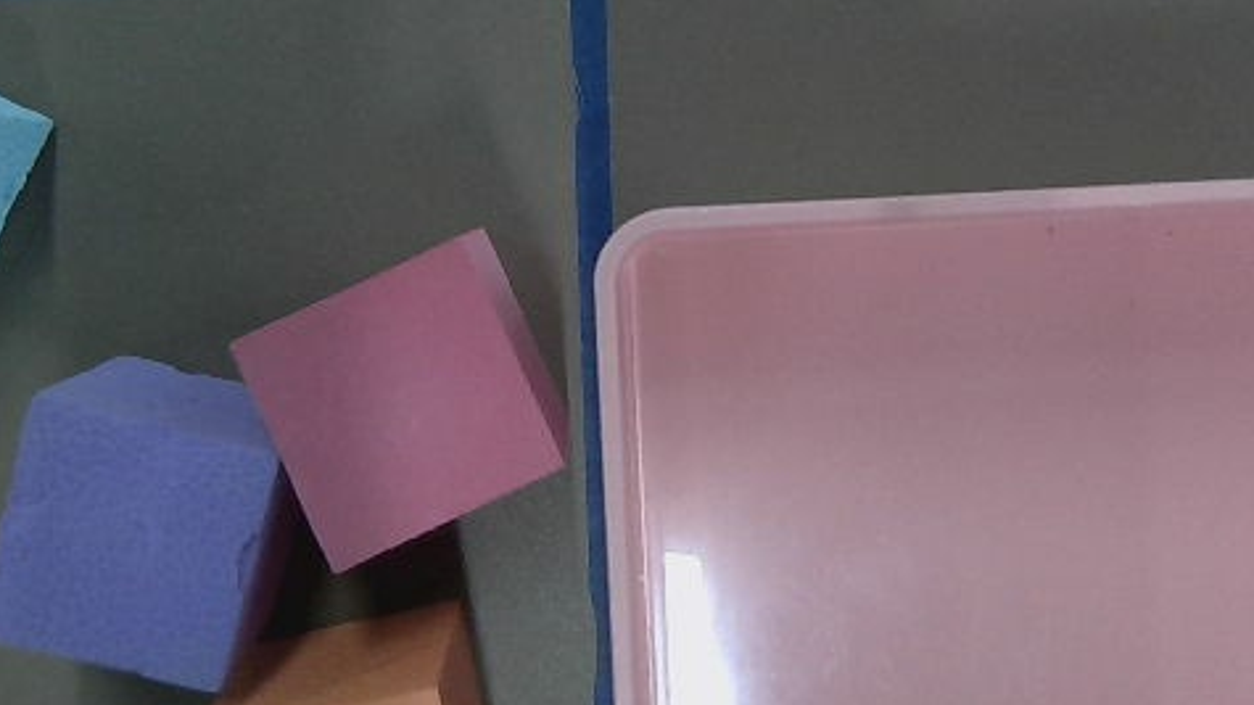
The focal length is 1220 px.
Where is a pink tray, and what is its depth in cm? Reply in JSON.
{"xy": [1036, 513], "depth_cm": 34.8}
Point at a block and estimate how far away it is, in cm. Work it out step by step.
Position in the image: (407, 400)
Edges: (356, 287), (459, 513)
Size in the image = √((459 − 356)² + (513 − 287)²) = 248 px
Actual size ≈ 5.8 cm
Distance = focal length × actual size ÷ size in the image = 1220 × 5.8 ÷ 248 = 28.5 cm
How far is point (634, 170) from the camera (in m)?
0.344
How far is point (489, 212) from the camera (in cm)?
34.3
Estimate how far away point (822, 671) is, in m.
0.347
